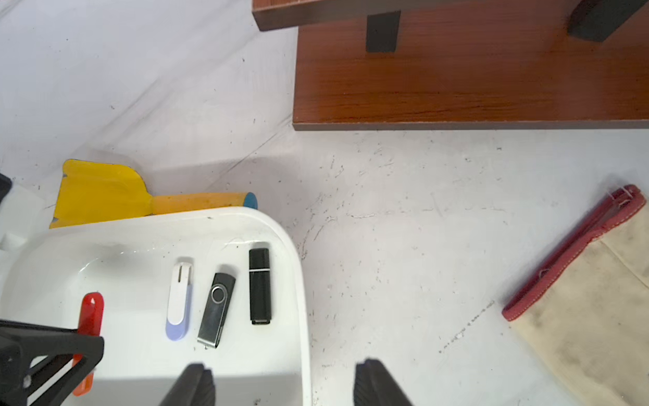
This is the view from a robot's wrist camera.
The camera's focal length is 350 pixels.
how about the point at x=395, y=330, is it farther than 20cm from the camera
Yes.

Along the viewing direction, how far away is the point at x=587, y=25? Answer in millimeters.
Roughly 284mm.

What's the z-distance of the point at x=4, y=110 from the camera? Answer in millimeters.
Roughly 364mm.

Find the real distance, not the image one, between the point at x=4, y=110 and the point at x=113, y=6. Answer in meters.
Roughly 0.173m.

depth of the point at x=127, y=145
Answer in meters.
Roughly 0.340m.

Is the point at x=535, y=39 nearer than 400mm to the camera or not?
Yes.

